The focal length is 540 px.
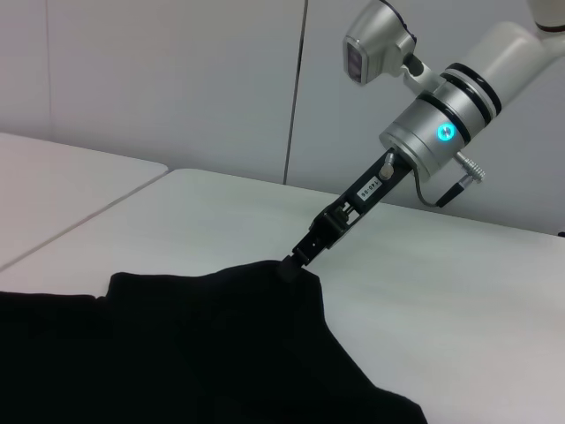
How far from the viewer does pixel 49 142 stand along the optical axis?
0.817 m

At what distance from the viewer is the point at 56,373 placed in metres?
0.344

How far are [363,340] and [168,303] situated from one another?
0.156 meters

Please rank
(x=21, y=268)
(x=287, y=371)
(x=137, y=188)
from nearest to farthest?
1. (x=287, y=371)
2. (x=21, y=268)
3. (x=137, y=188)

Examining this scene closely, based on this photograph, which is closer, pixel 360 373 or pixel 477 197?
pixel 360 373

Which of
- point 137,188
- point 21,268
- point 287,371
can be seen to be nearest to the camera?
point 287,371

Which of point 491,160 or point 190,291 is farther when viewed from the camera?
point 491,160

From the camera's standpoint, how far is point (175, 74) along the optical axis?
749 mm

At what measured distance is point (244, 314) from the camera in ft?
1.385

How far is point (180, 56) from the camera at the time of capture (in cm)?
73.9

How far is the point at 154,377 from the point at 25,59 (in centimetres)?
62.1

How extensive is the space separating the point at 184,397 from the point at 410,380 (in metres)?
0.157

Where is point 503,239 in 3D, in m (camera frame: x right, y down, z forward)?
(0.271, 0.030, 0.648)

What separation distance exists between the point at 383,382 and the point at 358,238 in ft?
0.812

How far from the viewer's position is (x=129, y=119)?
789 mm

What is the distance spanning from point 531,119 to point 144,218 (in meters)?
0.484

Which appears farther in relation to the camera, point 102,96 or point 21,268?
point 102,96

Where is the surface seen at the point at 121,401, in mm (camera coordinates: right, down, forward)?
(-94, 113, 328)

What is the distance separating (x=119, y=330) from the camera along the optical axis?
0.391 m

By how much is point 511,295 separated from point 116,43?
1.947ft

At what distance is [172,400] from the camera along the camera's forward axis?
0.333 meters

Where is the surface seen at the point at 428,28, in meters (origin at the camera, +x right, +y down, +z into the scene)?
(0.184, -0.226, 0.659)

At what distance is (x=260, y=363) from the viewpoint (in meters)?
0.372
